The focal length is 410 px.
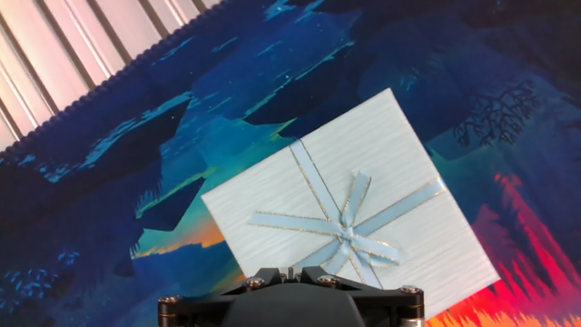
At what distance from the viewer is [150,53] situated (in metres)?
0.364

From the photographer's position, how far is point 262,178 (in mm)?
274

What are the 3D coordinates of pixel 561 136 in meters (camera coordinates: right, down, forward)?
(0.228, -0.028, 0.349)

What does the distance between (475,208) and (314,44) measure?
0.649ft

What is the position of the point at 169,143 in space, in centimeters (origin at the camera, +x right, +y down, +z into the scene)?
(-11.0, -2.2, 36.1)

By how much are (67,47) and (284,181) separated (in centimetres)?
24.8

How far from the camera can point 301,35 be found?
35.9 cm

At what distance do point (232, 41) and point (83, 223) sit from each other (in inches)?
8.17

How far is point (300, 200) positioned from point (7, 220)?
0.278m

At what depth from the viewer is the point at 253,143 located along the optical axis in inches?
14.09

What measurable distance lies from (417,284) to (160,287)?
0.723 feet

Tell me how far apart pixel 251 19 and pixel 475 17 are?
0.636 feet

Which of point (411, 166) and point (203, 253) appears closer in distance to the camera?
point (411, 166)

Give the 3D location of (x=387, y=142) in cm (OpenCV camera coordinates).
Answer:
(6.2, -1.8, 27.3)

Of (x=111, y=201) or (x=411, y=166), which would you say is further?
(x=111, y=201)

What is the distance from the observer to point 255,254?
0.264m

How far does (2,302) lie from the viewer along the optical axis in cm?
36.4

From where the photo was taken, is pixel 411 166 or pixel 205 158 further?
pixel 205 158

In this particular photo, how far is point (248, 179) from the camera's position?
10.74 inches

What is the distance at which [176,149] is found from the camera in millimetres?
361

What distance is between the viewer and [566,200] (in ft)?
1.144
